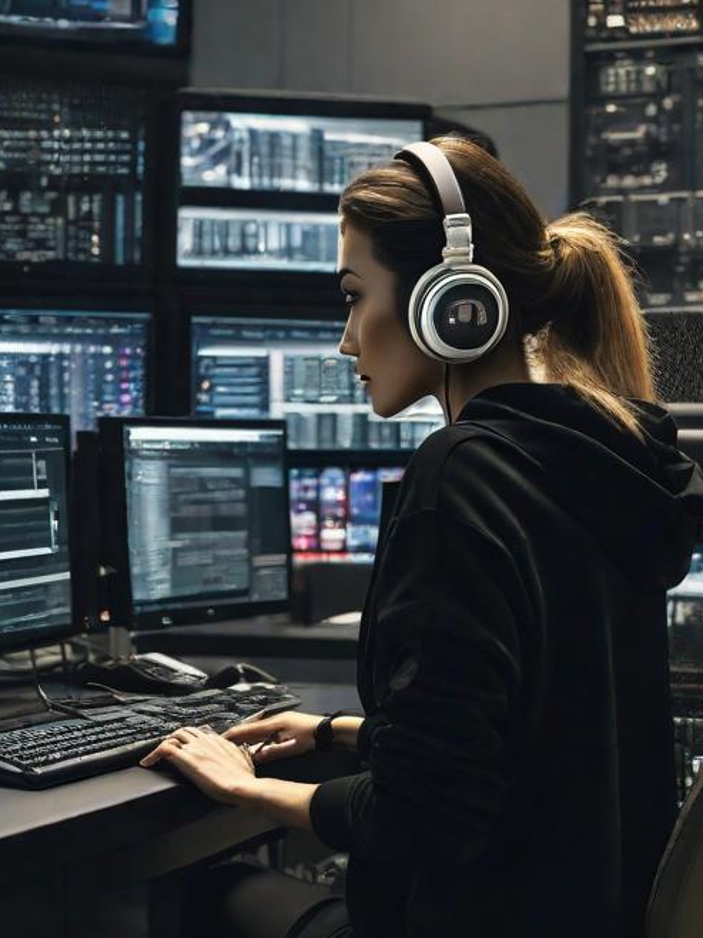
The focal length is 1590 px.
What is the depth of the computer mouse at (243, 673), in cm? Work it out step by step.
Endpoints: (209, 684), (278, 680)
Actual span ≈ 10.9 cm
Span in pixels = √((278 - 209)² + (684 - 680)²) = 69 px
Distance from the camera = focal length × actual span / span in pixels = 1590 × 10.9 / 69 = 251.2 cm
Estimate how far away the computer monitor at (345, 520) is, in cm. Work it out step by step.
Endpoints: (288, 476), (401, 476)
Actual span ≈ 23.8 cm
Span in pixels = 401 - 288 = 113 px
Distance from the camera = focal length × actual span / span in pixels = 1590 × 23.8 / 113 = 334.9 cm
